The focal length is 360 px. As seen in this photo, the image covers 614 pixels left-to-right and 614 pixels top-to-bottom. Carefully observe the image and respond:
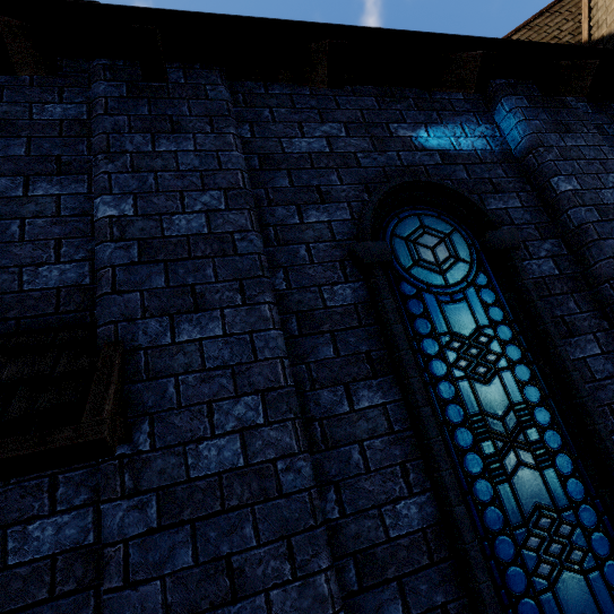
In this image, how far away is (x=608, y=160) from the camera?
11.9 feet

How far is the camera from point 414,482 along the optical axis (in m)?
2.16

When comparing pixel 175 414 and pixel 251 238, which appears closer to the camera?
pixel 175 414

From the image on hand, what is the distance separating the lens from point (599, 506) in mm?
2292

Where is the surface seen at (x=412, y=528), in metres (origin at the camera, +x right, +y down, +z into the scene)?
(0.62, 1.31, 2.04)

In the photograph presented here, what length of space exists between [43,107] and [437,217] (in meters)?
3.30

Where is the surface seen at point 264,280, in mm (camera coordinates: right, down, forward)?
(-275, -164, 2384)

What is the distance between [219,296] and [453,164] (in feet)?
8.82

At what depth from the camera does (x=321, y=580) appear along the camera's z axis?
170cm

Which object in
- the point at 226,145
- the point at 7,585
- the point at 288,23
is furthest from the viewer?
the point at 288,23

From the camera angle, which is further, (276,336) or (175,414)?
(276,336)

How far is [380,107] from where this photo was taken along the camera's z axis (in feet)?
12.2

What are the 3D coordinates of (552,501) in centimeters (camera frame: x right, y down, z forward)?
(163, 129, 226)

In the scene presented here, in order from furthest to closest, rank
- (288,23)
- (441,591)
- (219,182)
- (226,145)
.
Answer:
(288,23)
(226,145)
(219,182)
(441,591)

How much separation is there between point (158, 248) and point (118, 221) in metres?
0.32

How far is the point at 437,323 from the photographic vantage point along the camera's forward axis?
2.73 metres

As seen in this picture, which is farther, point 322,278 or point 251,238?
point 322,278

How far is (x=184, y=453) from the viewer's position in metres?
1.86

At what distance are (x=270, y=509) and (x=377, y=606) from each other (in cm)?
81

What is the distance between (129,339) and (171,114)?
1.85 m

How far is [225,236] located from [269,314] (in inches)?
25.2

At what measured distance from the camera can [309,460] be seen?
196 centimetres

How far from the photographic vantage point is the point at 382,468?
2172 mm
